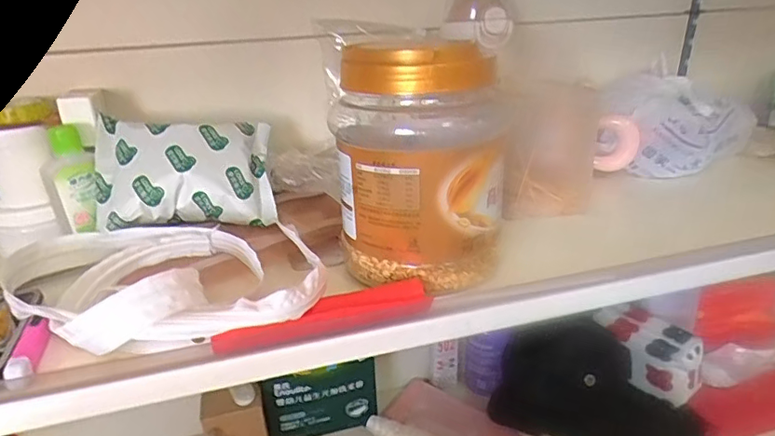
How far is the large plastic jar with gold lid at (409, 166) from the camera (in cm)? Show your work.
Edges: (432, 38), (432, 293)
Physical size ≈ 19.0 cm
Apparent size = 293 - 38 = 255 px
Focal length ≈ 520 px
Distance = focal length * physical size / apparent size = 520 * 19.0 / 255 = 38.7 cm
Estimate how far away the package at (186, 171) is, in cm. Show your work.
Edges: (95, 170), (266, 167)
Physical size ≈ 15.4 cm
Apparent size = sqrt((266 - 95)^2 + (170 - 167)^2) = 171 px
Distance = focal length * physical size / apparent size = 520 * 15.4 / 171 = 46.8 cm
